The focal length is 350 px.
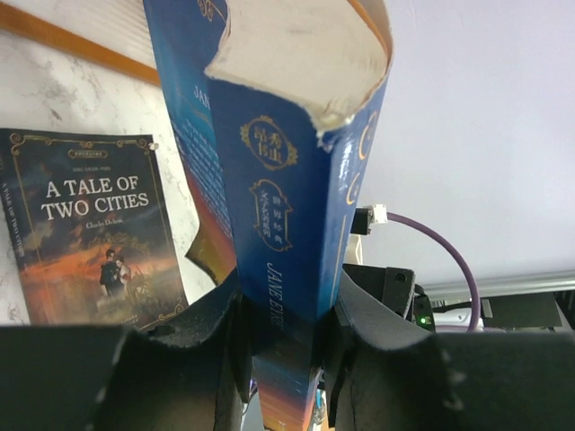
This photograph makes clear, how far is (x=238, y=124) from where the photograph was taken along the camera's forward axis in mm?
57

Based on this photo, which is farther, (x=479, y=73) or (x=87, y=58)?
(x=479, y=73)

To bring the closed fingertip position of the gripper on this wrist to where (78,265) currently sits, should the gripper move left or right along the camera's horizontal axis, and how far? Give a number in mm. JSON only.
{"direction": "left", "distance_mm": 188}

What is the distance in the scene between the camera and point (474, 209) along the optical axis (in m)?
0.739

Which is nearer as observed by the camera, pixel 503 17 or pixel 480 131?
pixel 503 17

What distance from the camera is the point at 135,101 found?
453mm

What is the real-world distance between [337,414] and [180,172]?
1.614 feet

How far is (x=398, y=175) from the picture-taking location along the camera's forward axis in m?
0.713

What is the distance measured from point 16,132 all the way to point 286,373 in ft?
0.971

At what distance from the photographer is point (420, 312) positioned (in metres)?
0.336

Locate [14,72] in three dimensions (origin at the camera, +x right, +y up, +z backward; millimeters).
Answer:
(-243, 127, -304)

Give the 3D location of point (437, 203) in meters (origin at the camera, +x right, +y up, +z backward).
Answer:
(0.307, 0.029, -0.740)

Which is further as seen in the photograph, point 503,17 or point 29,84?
point 503,17

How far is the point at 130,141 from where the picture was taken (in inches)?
14.70

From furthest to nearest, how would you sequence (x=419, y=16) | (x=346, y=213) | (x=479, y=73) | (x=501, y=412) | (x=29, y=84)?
(x=479, y=73), (x=419, y=16), (x=29, y=84), (x=346, y=213), (x=501, y=412)

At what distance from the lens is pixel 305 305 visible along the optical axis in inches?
3.41

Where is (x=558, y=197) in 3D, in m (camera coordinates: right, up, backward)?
(0.533, 0.040, -0.698)

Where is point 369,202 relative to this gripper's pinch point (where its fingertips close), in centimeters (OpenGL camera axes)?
(16.8, 5.0, -61.2)

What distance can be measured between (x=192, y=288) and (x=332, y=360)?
0.458 m

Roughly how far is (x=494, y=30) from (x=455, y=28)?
5.9cm

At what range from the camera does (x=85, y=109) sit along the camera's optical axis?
1.223ft

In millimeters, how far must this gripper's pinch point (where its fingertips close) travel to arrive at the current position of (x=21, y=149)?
262

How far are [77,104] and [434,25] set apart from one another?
51.9 cm

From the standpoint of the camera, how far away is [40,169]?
291 millimetres

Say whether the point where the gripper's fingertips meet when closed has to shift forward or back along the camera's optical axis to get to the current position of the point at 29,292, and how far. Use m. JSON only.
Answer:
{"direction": "forward", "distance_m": 0.130}

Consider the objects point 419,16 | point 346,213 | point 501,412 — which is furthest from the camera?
point 419,16

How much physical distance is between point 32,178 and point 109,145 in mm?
85
